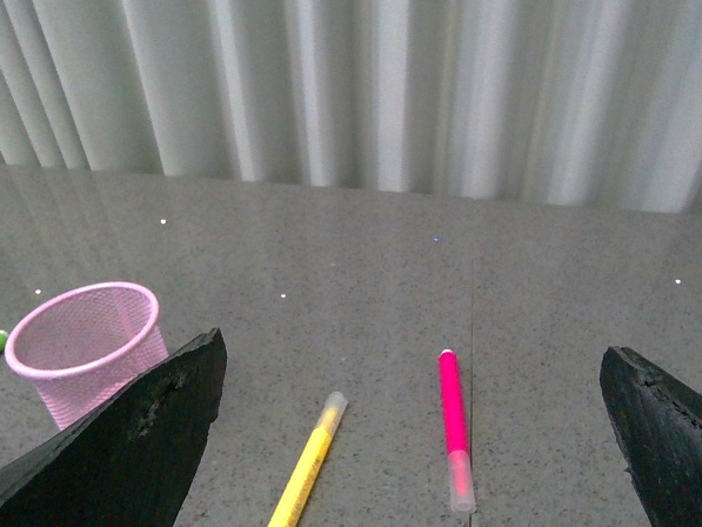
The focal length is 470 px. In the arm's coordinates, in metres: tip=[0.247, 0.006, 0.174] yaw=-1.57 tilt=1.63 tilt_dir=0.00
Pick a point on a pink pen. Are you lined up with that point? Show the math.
Pink pen: pixel (459, 459)
Where the gripper would land, going straight down: below the picture
Offset right in the picture ≈ 0.042 m
Offset up in the picture ≈ 0.141 m
Picture right, in the arm's axes = (cos(yaw), sin(yaw)) = (cos(-1.57), sin(-1.57)) = (0.001, -1.000)
Picture up, in the arm's axes = (-sin(yaw), cos(yaw)) = (1.000, 0.001)
Move = offset right × picture right + offset up × picture up = 0.042 × (0.001, -1.000) + 0.141 × (1.000, 0.001) = (0.141, -0.042) m
New position = tip + move = (0.247, 0.006) + (0.141, -0.042) = (0.388, -0.036) m
Distance to move = √(0.141² + (-0.042)²) = 0.147 m
Lined up (within 0.02 m)? 0.147 ≥ 0.02, so no
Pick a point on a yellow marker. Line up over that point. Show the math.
Yellow marker: pixel (299, 486)
Where the gripper would land, going straight down: below the picture
Offset right in the picture ≈ -0.063 m
Offset up in the picture ≈ 0.117 m
Picture right, in the arm's axes = (cos(yaw), sin(yaw)) = (cos(-1.57), sin(-1.57)) = (0.001, -1.000)
Picture up, in the arm's axes = (-sin(yaw), cos(yaw)) = (1.000, 0.001)
Move = offset right × picture right + offset up × picture up = -0.063 × (0.001, -1.000) + 0.117 × (1.000, 0.001) = (0.117, 0.063) m
New position = tip + move = (0.247, 0.006) + (0.117, 0.063) = (0.364, 0.069) m
Distance to move = √(0.117² + 0.063²) = 0.133 m
Already lined up (within 0.02 m)? 0.133 ≥ 0.02, so no
